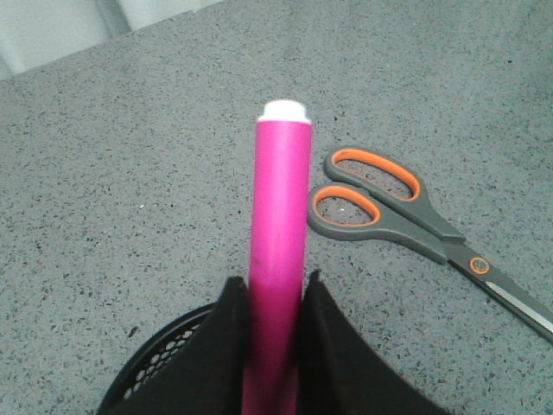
camera to the spot at column 15, row 78 distance pls
(1) 82.0 cm (2) 7.8 cm (3) 37.4 cm (4) 17.0 cm
=> (3)
I'm wondering how far the spot at column 73, row 144 is from the spot at column 181, row 233.
(1) 12.1 cm (2) 5.5 cm (3) 2.5 cm (4) 1.2 cm
=> (1)
From the camera's point of view, is the spot at column 73, row 144 or the spot at column 283, row 142 farther away?
(1) the spot at column 73, row 144 (2) the spot at column 283, row 142
=> (1)
Depth of the spot at column 181, row 233 from the viewer?
(1) 27.5 cm (2) 58.1 cm
=> (1)
What is the distance between the camera and the spot at column 116, row 41?
(1) 40.8 cm (2) 84.9 cm (3) 176.3 cm
=> (1)
